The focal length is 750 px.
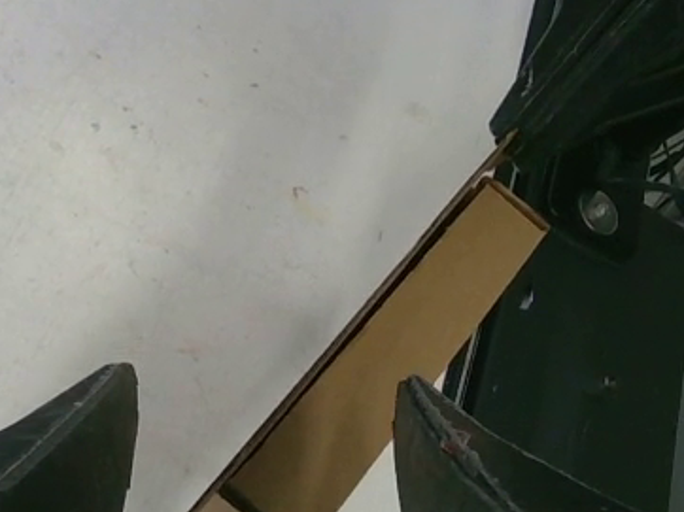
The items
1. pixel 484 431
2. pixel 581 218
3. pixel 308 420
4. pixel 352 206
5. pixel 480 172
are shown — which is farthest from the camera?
pixel 581 218

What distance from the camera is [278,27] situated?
1.337 feet

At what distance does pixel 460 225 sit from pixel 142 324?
0.514 feet

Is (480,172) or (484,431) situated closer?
(484,431)

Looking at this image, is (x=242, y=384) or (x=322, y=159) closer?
(x=242, y=384)

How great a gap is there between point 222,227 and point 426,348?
0.572ft

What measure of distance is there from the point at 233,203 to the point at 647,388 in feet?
0.854

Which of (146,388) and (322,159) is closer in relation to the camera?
(146,388)

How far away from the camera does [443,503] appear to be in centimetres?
9.8

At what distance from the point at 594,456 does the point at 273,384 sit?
0.608 feet

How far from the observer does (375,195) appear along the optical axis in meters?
0.396

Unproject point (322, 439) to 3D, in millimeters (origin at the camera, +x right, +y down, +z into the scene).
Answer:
(-5, 44, 176)

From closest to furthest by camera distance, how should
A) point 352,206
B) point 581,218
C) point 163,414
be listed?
point 163,414, point 352,206, point 581,218

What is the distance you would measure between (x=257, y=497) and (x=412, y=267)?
7.8 centimetres

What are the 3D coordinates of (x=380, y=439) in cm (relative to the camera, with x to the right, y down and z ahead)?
(0.9, 4.5, 18.1)

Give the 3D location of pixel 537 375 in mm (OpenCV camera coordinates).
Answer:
(104, 64, 403)

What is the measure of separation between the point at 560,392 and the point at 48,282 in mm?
268

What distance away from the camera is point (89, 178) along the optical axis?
12.86 inches

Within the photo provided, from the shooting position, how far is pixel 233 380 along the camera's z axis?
12.74 inches

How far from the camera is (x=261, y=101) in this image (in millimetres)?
384

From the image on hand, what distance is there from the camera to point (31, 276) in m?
0.299

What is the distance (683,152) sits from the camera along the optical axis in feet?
1.702

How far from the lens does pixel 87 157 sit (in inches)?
12.98
